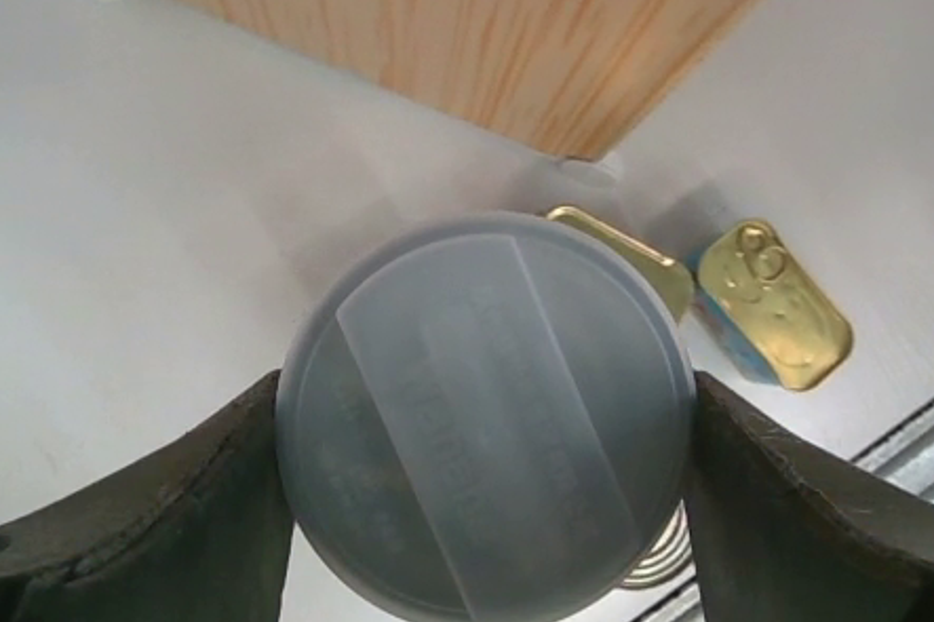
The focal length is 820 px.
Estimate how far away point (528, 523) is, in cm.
12.7
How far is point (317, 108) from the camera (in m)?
0.48
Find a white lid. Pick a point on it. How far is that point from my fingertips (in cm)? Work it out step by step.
Where the fingertips would meet: pixel (491, 393), depth ≈ 14.9 cm
White lid: pixel (481, 386), depth ≈ 12.5 cm
Forward = object depth - fingertip depth = 12.5 - 14.9 = -2.4 cm
Right of the fingertips ≈ -0.1 cm
Down from the fingertips ≈ -0.4 cm
Straight-line distance = √(forward² + right² + down²) = √((-2.4)² + (-0.1)² + (-0.4)²) = 2.4 cm
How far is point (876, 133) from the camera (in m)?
0.54
